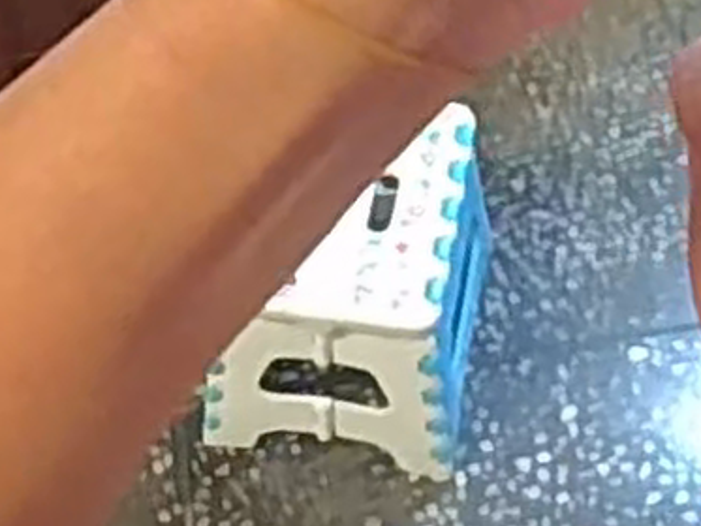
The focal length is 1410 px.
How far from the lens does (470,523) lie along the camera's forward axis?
0.984 metres

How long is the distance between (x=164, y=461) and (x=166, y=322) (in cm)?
81.3

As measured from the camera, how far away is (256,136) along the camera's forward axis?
209 mm

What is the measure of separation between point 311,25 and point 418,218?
74.6 centimetres

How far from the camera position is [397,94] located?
0.216m

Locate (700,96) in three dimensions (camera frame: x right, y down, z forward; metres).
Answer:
(0.079, -0.037, 0.317)

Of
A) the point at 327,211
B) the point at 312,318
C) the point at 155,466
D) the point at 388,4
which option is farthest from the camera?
the point at 155,466

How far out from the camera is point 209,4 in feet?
0.665

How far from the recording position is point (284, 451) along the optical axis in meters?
1.019

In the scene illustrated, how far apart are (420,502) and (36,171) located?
31.88 inches

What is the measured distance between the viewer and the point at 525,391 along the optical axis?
1047 millimetres

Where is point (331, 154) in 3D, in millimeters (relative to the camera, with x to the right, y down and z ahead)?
(-3, -17, 219)

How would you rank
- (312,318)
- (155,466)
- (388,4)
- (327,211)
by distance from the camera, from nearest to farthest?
(388,4), (327,211), (312,318), (155,466)

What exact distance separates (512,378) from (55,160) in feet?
2.846

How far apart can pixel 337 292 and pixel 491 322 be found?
212 mm

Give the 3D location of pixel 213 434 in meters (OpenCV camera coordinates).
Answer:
(-0.098, 0.123, 1.011)

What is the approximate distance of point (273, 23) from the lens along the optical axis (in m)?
0.202

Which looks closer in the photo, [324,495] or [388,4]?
[388,4]

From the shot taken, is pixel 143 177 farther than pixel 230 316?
No

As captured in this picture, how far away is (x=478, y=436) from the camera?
1.021 m

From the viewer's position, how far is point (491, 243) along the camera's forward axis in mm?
1118

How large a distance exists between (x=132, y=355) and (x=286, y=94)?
0.050 m

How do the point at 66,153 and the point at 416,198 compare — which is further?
the point at 416,198
